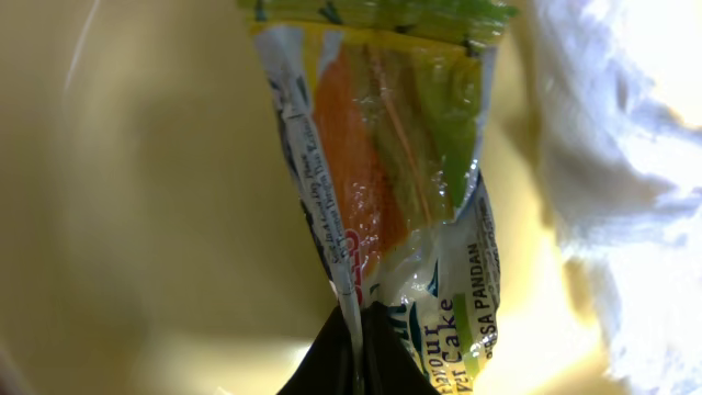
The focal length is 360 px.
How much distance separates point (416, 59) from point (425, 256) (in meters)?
0.046

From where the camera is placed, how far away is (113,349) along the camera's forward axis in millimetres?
86

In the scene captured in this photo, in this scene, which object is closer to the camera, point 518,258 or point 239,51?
point 239,51

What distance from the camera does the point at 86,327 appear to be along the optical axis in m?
0.083

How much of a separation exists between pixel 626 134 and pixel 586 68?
0.071 ft

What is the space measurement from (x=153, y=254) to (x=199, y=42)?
50mm

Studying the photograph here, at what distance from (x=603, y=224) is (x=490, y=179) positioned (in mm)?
37

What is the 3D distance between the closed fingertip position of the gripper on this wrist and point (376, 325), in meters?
0.018

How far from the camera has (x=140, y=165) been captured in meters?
0.080

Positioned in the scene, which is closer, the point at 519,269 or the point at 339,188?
the point at 339,188

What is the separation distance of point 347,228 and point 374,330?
2.3 centimetres

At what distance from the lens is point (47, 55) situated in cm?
6.4

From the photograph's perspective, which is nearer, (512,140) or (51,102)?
(51,102)

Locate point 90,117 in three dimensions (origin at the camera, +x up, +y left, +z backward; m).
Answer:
(0.016, 0.053, -0.071)

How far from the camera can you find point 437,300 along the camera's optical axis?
0.086 m

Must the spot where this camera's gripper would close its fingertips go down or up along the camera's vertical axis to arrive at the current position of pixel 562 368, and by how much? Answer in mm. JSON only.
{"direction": "down", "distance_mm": 19}

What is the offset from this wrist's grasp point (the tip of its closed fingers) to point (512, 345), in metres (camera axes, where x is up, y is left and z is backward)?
(-0.010, -0.049, -0.011)

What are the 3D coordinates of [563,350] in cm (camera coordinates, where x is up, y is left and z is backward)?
(-4.7, -6.5, -10.9)

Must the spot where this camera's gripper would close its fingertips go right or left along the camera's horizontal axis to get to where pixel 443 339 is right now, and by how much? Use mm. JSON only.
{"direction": "right", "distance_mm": 23}

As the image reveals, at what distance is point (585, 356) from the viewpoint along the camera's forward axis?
111mm

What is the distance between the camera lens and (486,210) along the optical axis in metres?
0.086

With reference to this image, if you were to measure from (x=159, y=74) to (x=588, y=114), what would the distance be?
0.342 feet

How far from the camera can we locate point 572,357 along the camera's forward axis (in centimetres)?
11.0

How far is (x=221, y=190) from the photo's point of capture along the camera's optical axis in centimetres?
8.5

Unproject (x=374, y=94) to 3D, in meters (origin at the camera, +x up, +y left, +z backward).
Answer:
(0.023, -0.005, -0.080)
